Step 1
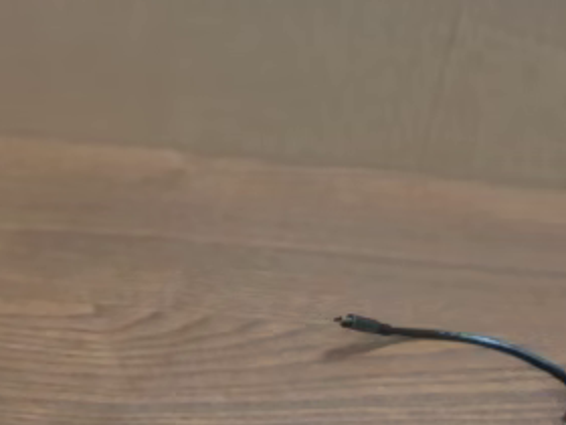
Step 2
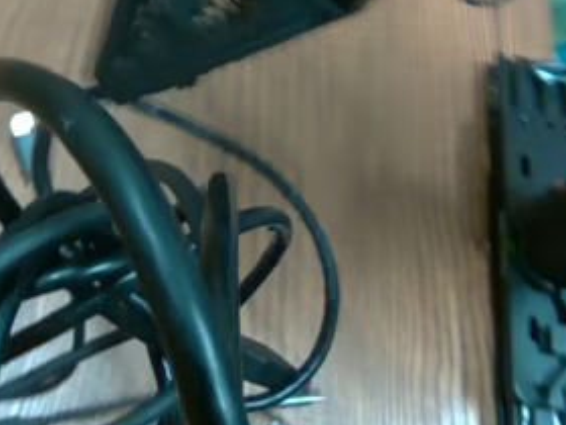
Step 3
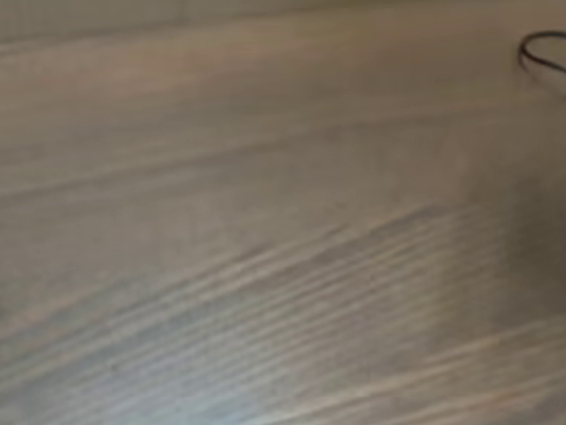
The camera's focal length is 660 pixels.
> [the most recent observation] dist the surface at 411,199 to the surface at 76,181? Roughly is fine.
267 mm
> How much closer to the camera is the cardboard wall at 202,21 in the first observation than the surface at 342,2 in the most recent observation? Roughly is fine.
124 mm
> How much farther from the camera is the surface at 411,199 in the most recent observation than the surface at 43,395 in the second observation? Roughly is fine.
207 mm
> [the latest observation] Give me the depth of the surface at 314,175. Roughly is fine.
539 mm
